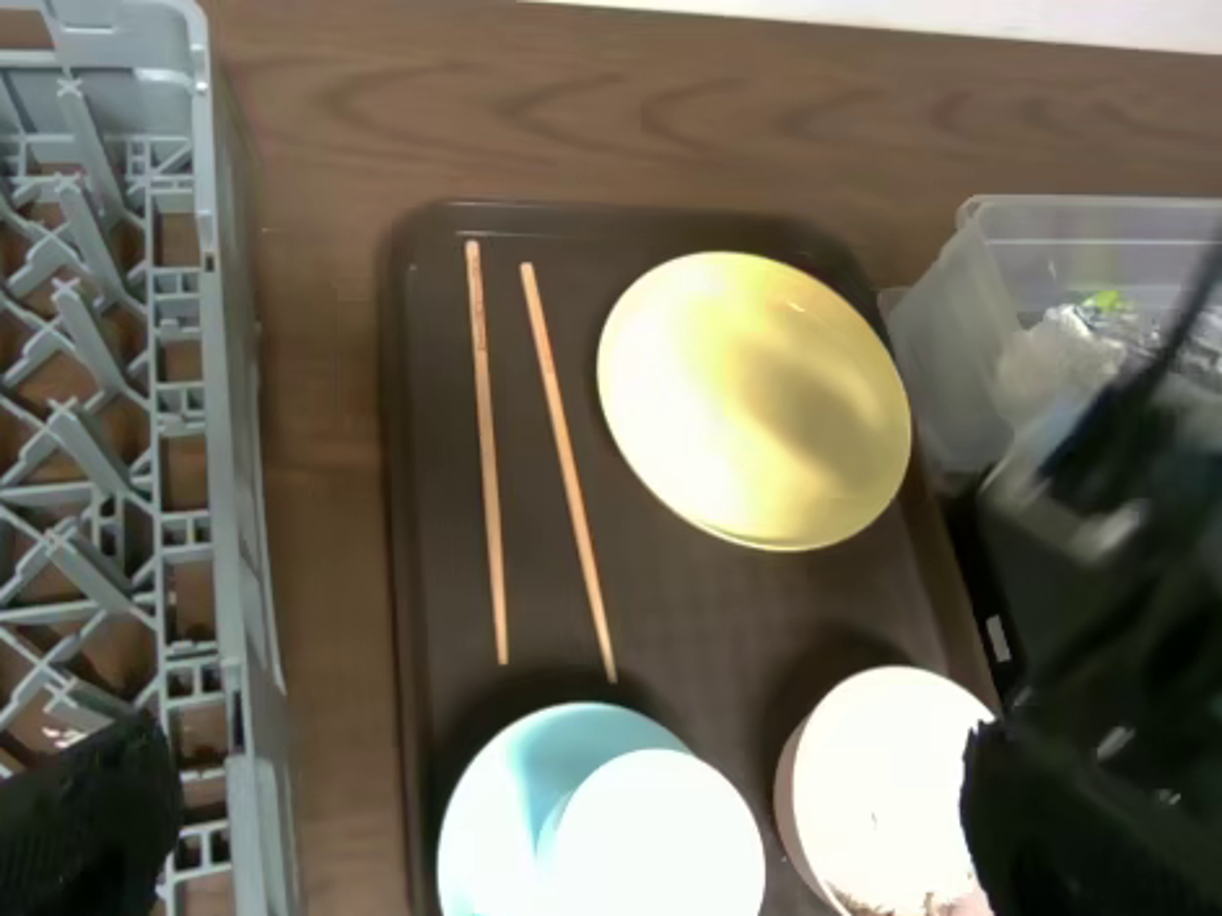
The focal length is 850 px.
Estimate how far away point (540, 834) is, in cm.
30.4
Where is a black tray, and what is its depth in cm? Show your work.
Location: (745, 626)
Opposite edges: (395, 580), (947, 550)
Size in pixels = sqrt((947 - 395)^2 + (580 - 550)^2) = 553 px
Physical size: about 30.0 cm
Distance = focal length * physical size / size in pixels = 850 * 30.0 / 553 = 46.1 cm
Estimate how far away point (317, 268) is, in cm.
46.5
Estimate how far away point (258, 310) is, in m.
0.447
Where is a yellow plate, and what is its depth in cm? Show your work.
Location: (751, 387)
Opposite edges: (605, 327), (902, 475)
Size in pixels = sqrt((902 - 605)^2 + (475 - 327)^2) = 332 px
Physical size: about 18.6 cm
Distance = focal length * physical size / size in pixels = 850 * 18.6 / 332 = 47.6 cm
